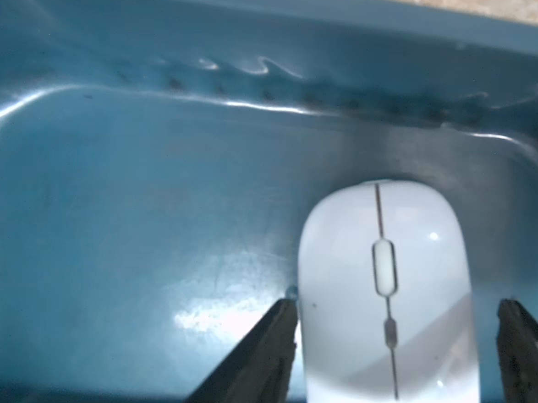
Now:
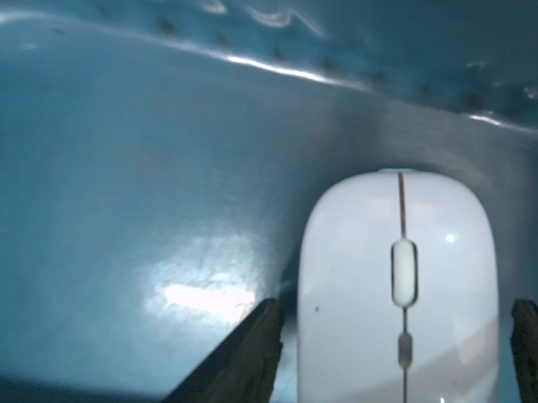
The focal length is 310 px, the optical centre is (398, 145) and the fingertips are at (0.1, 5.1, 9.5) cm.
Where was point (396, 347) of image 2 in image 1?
[382, 331]
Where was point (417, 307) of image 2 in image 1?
[398, 295]
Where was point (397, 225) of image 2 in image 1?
[376, 228]
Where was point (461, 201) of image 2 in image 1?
[431, 202]
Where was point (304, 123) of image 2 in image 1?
[294, 150]
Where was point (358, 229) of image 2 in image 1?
[343, 235]
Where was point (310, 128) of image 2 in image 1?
[300, 154]
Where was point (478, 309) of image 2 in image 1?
[453, 292]
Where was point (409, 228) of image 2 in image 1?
[386, 229]
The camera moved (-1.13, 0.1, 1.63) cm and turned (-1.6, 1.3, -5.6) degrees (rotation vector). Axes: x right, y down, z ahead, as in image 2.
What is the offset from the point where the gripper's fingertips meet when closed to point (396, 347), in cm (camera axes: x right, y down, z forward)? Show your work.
Same point in image 1: (382, 331)
Lens distortion: small
Corrected for the turn = (382, 331) rotated by (1.6, -1.3, 5.6) degrees = (358, 317)
Shift in x = 358 - 396 = -38 px
Pixels from centre = 358 - 398 = -40 px
Depth = (focal length × move right - pixels from centre × move ahead) / shift = (310 × (-1.13) - (-40) × 1.63) / (-38) = (-350.3 - (-65.2)) / (-38) = -285.1 / (-38) = 7.5 cm
Right of the camera ≈ -0.1 cm
Down from the camera ≈ 4.6 cm
From the fingertips = (right, down, depth) - fingertips = (-0.1, 4.6, 7.5) - (0.1, 5.1, 9.5) = (-0.2, -0.5, -2.0) cm
Between the fingers? maybe
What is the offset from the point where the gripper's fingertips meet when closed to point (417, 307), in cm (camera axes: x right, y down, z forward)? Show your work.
Same point in image 1: (398, 295)
Lens distortion: small
Corrected for the turn = (398, 295) rotated by (1.6, -1.3, 5.6) degrees = (377, 284)
Shift in x = 377 - 417 = -40 px
Pixels from centre = 377 - 398 = -21 px
Depth = (focal length × move right - pixels from centre × move ahead) / shift = (310 × (-1.13) - (-21) × 1.63) / (-40) = (-350.3 - (-34.23)) / (-40) = -316.07 / (-40) = 7.9 cm
Right of the camera ≈ 0.5 cm
Down from the camera ≈ 3.9 cm
From the fingertips = (right, down, depth) - fingertips = (0.5, 3.9, 7.9) - (0.1, 5.1, 9.5) = (0.4, -1.2, -1.6) cm
Between the fingers? maybe
